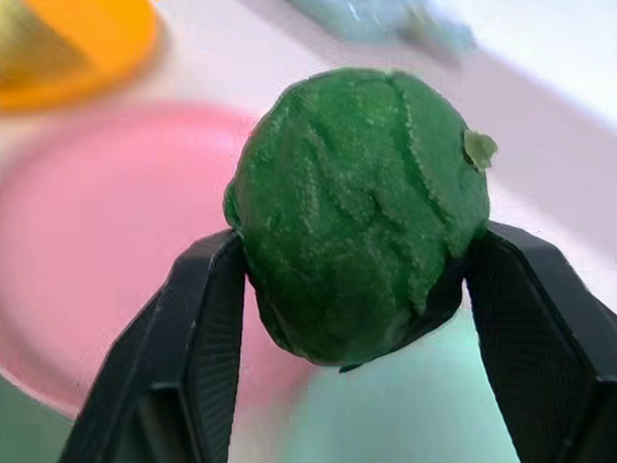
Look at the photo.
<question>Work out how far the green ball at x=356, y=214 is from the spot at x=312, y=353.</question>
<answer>About 1.2 inches.</answer>
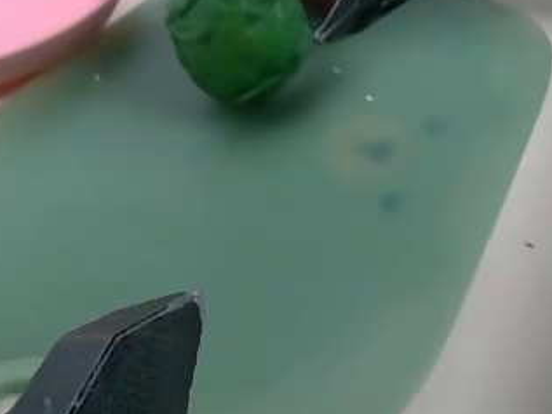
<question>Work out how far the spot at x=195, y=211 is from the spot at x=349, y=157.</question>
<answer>About 2.5 inches.</answer>
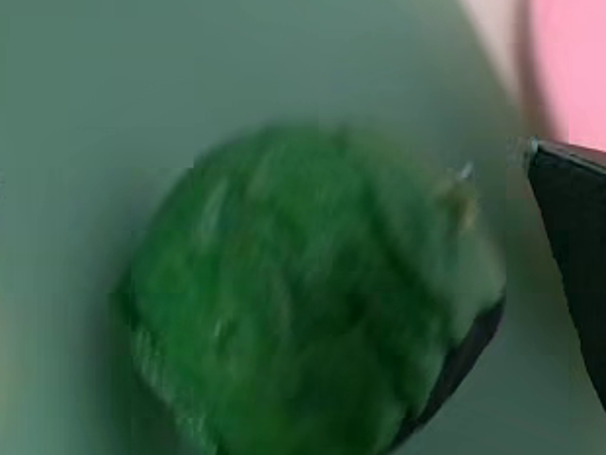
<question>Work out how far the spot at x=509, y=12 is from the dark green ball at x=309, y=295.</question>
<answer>About 5.5 inches.</answer>
